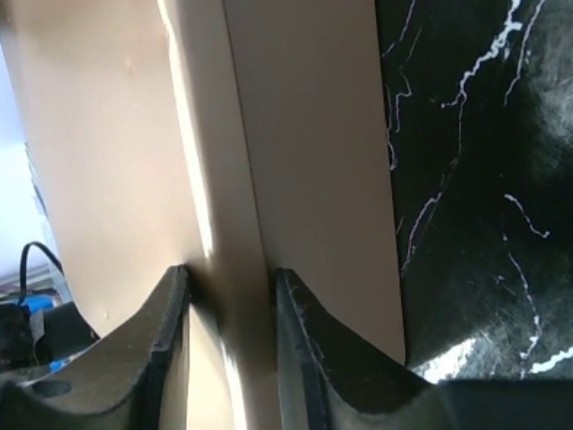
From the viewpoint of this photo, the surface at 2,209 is 89 centimetres away.
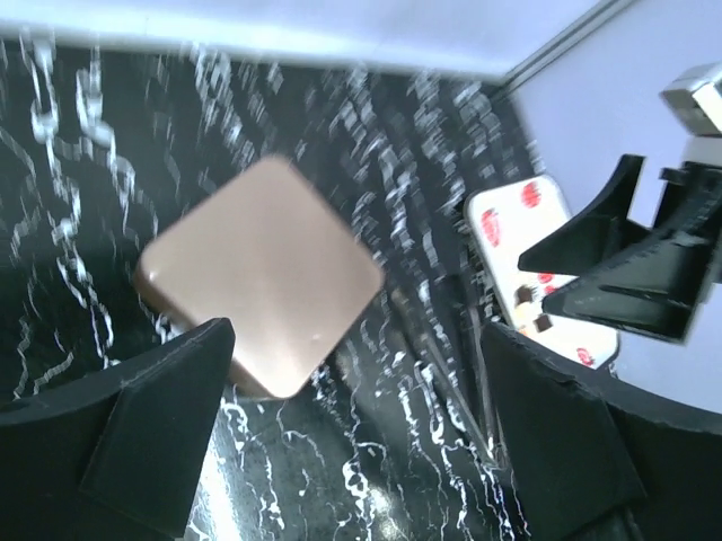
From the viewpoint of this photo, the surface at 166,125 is 47 centimetres away.
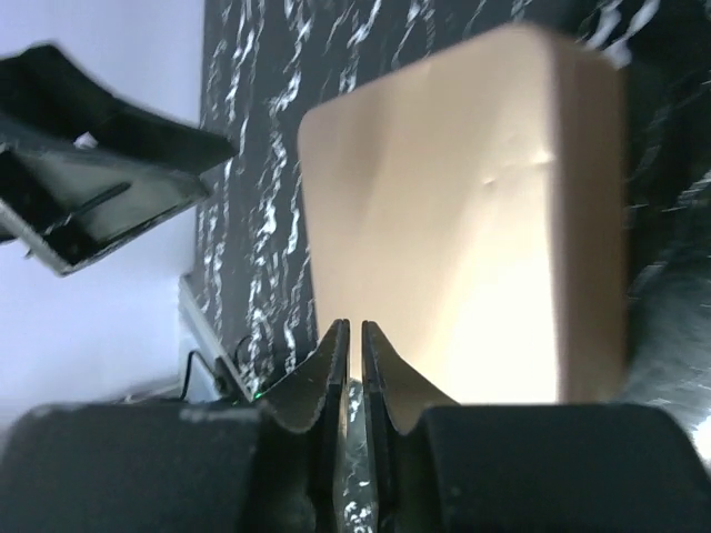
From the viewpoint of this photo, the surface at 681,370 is 20 centimetres away.
